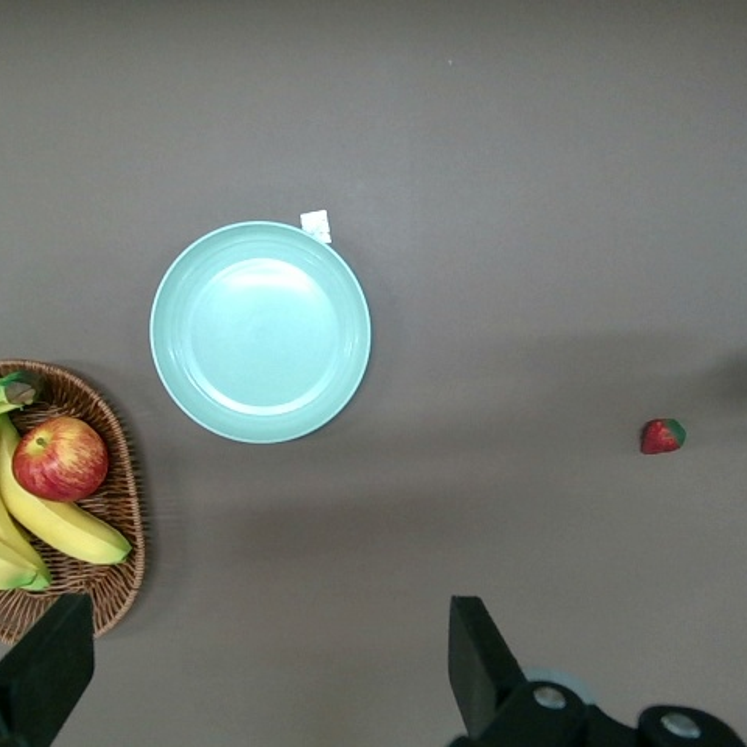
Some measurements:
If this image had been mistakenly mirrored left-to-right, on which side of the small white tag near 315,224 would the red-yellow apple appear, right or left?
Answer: right
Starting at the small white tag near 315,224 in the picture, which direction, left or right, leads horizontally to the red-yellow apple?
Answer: left
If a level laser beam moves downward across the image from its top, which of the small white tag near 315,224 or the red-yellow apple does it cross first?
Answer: the small white tag
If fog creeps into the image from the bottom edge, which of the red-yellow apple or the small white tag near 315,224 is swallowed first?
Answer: the red-yellow apple
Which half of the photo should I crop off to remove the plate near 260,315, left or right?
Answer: left
